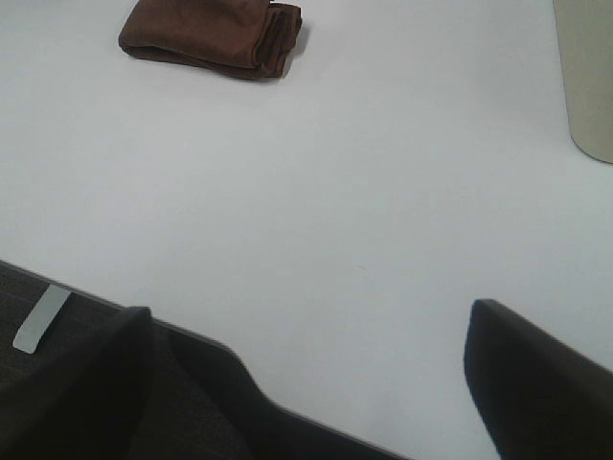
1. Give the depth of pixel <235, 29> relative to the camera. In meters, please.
That's 0.481 meters.
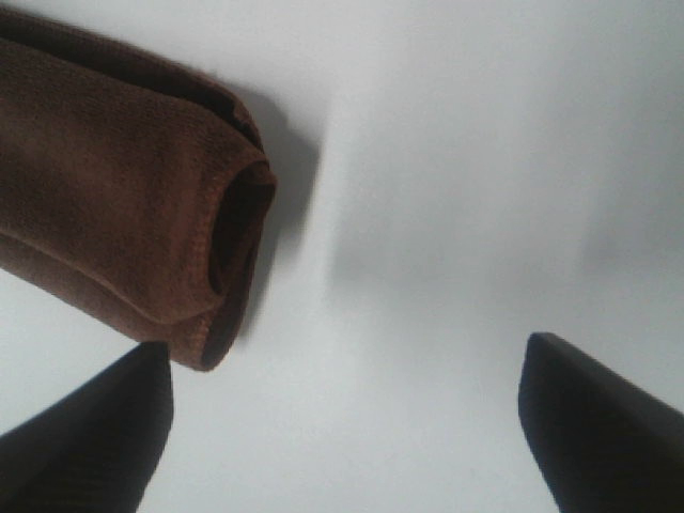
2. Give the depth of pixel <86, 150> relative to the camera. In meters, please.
That's 0.161 meters.
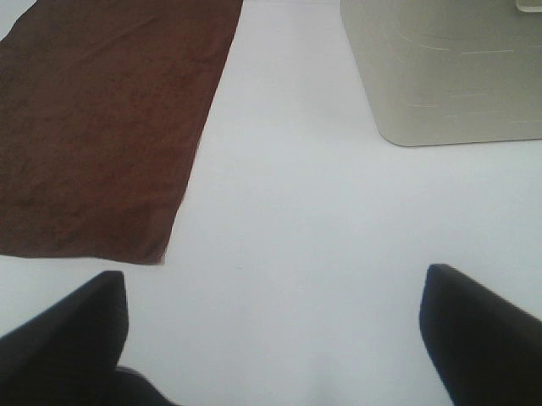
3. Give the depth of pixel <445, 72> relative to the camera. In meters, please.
That's 0.396 meters.
